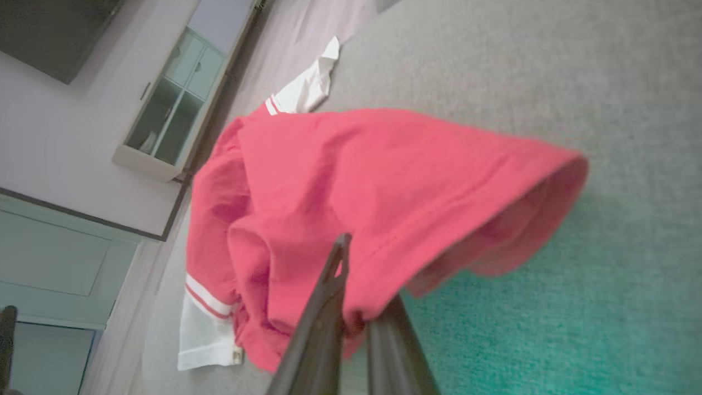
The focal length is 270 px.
At what distance from the camera does the surface at (516,220) appear in cm? Return JSON.
Answer:
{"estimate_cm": 9.3}
Tell me if the surface at (93,203) is beyond 100 cm from the camera. Return JSON.
Answer:
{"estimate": true}
depth of the surface at (123,188)
I need it in cm. Return JSON.
Answer:
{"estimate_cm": 187.4}
Depth check: is the surface at (605,124) in front of the surface at (462,93) from the camera's point of view? Return JSON.
Answer:
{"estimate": true}
